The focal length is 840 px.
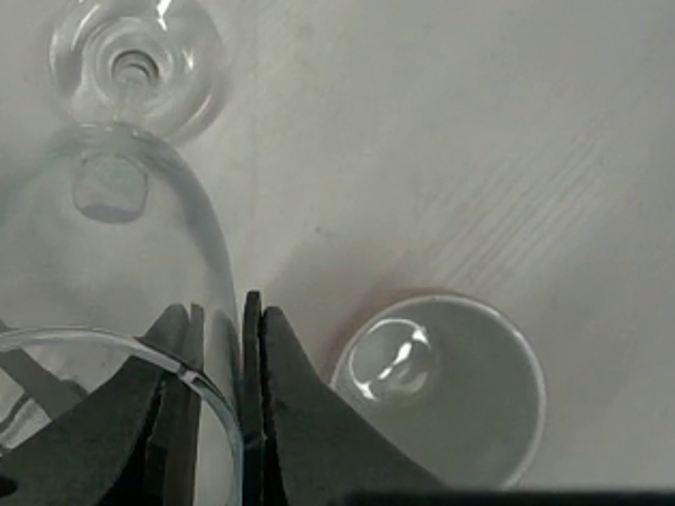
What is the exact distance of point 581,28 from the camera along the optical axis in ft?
1.149

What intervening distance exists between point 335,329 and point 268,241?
45 millimetres

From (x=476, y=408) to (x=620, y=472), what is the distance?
7.6 cm

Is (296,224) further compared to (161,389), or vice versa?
(296,224)

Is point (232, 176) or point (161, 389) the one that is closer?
point (161, 389)

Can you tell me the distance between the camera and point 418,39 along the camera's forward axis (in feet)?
1.125

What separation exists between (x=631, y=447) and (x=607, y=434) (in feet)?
0.037

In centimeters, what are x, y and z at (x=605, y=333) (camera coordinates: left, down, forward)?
(-10.9, 3.3, 35.5)

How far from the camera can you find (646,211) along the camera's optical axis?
35.5cm

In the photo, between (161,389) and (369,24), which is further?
(369,24)

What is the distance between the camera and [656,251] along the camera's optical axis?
356mm

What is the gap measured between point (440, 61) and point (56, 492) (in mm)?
295

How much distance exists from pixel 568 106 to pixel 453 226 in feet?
0.226

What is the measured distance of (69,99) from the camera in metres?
0.328

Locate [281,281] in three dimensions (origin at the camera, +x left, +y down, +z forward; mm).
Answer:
(23, 12, 340)

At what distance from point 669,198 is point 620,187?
21 mm

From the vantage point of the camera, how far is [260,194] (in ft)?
1.108

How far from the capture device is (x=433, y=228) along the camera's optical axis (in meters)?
0.346

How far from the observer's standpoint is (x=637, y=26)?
1.157 ft

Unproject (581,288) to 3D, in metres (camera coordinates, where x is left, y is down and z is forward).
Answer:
(-0.100, 0.014, 0.353)

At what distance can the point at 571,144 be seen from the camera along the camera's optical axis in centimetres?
35.1
